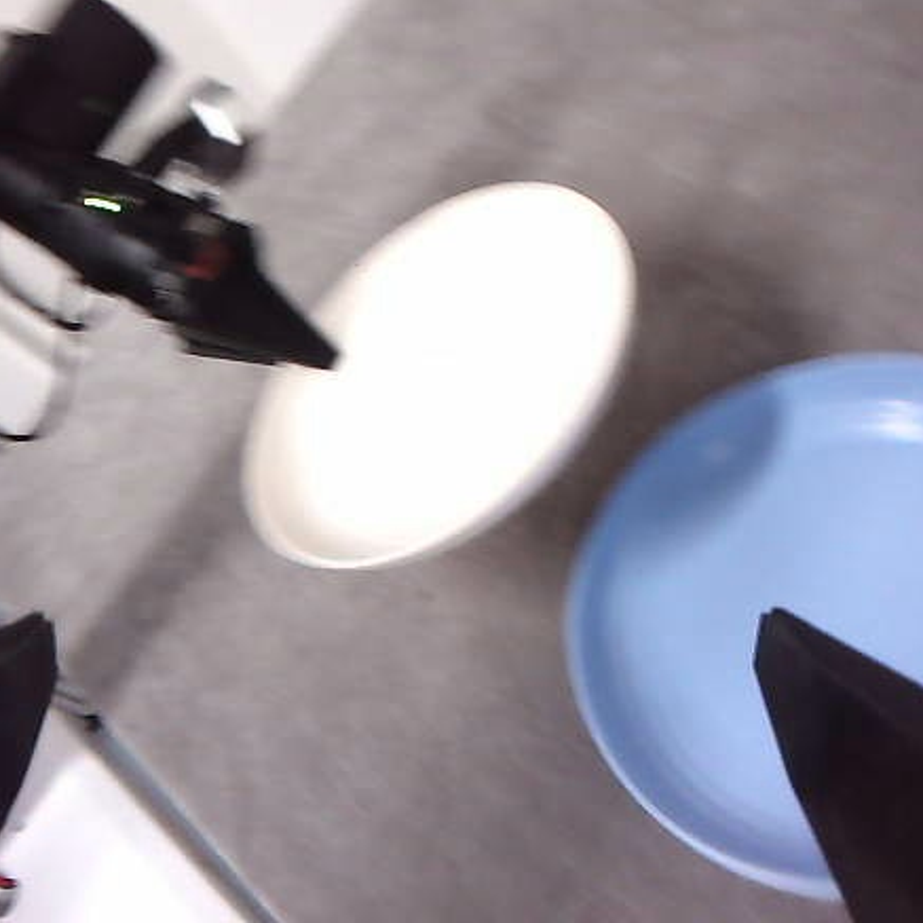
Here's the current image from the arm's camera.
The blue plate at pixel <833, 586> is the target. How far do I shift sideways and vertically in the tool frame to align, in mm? right: 156 millimetres, down: 113 millimetres
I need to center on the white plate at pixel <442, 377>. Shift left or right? right
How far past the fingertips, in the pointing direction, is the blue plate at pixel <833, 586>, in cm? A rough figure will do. 20 centimetres
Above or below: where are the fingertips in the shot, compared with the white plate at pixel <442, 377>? below
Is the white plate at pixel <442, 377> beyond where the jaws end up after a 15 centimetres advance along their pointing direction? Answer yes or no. yes
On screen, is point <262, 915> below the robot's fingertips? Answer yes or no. yes
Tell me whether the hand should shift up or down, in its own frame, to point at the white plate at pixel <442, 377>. down
